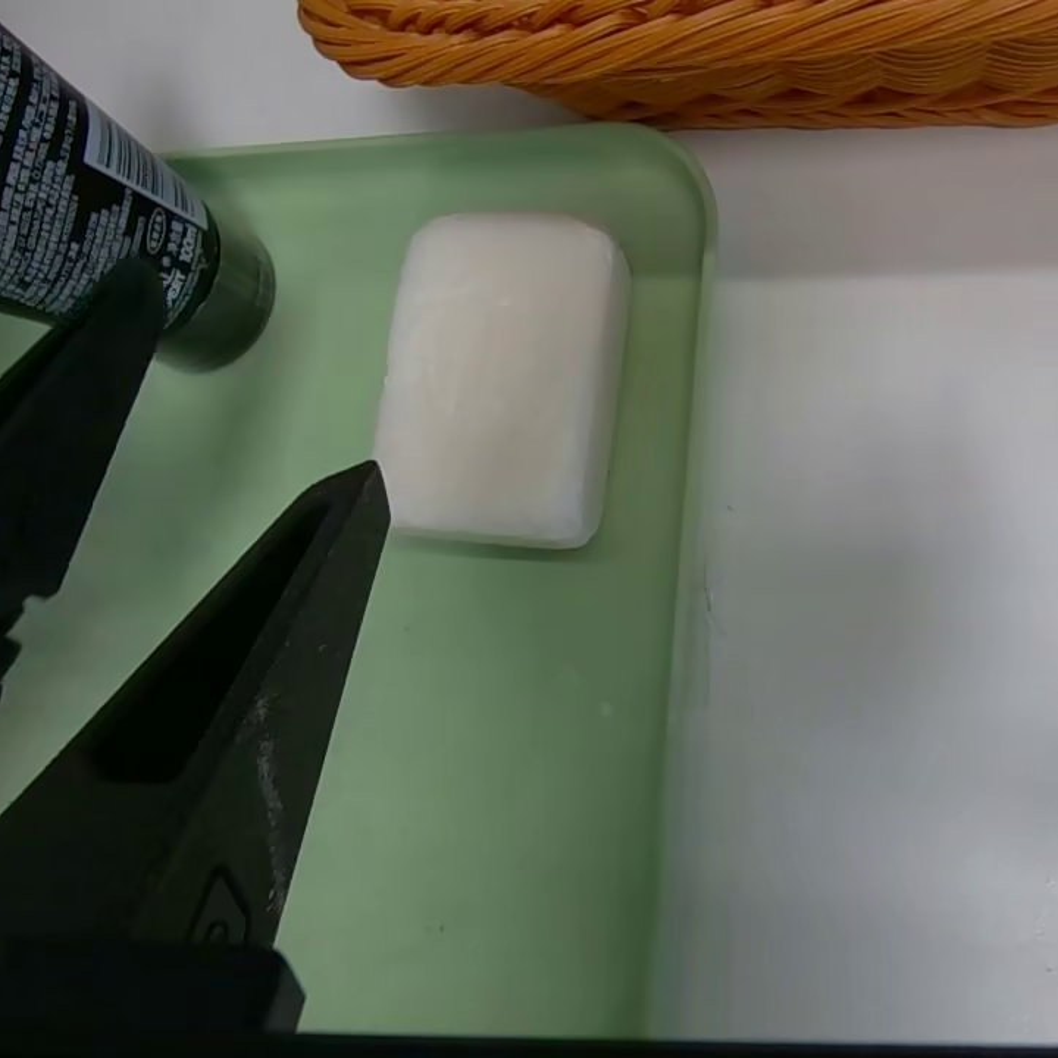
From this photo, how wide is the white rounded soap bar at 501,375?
Maybe 2.4 in.
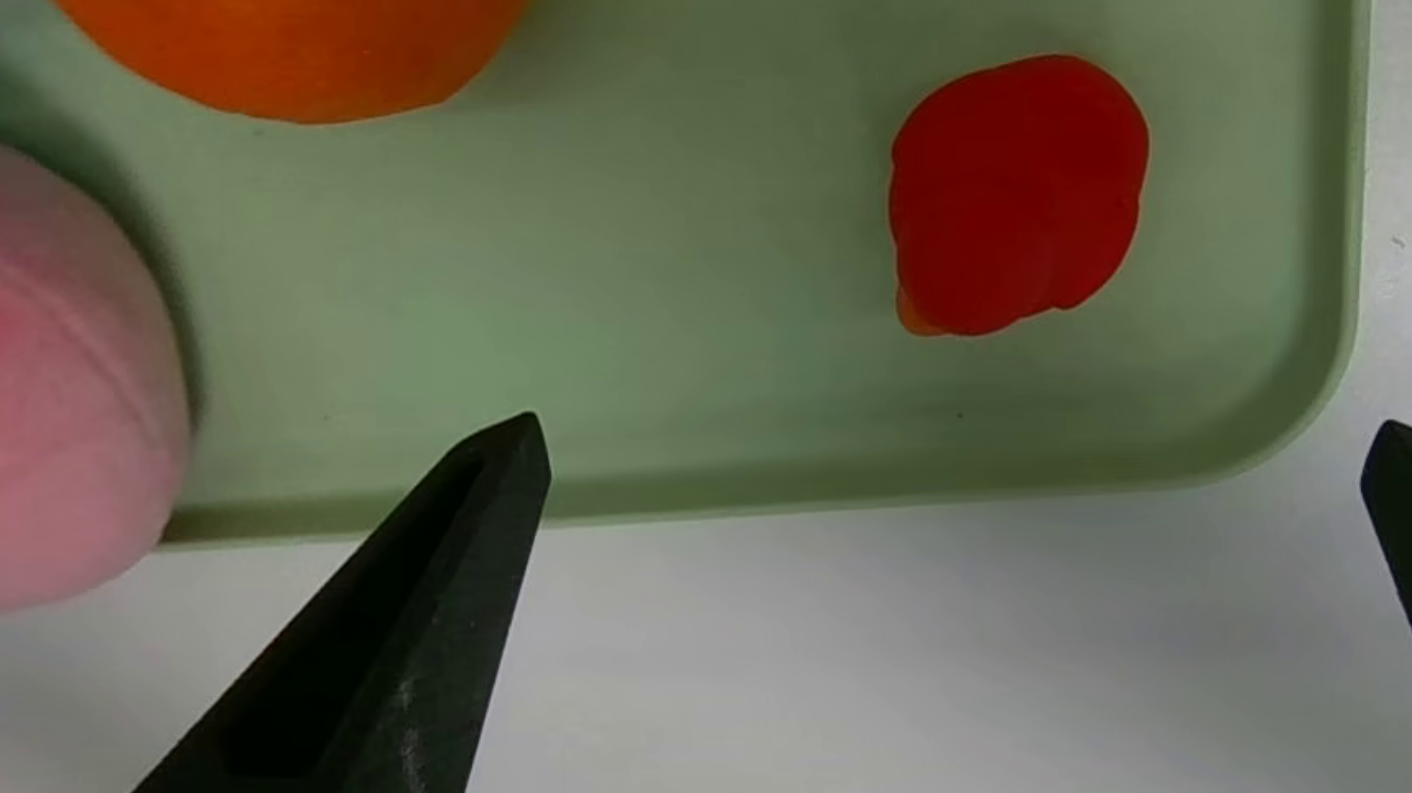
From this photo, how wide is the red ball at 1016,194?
Maybe 1.8 in.
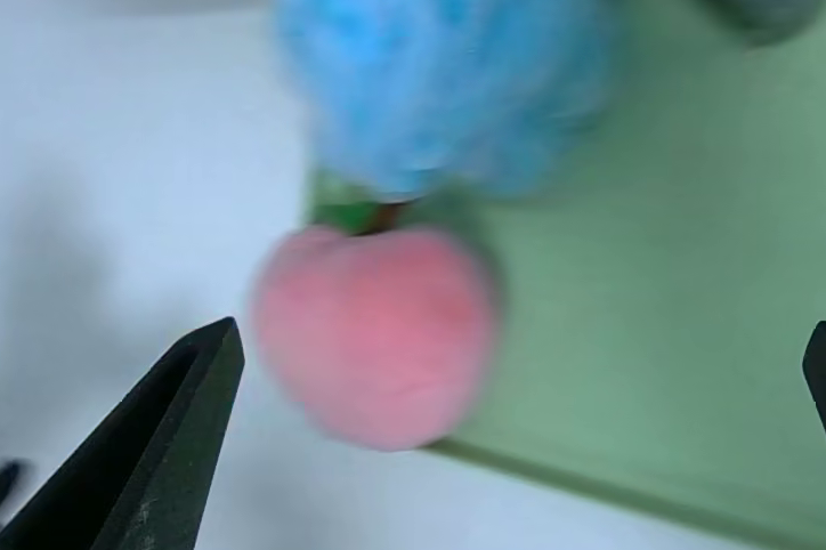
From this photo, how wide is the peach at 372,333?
Maybe 4.1 in.
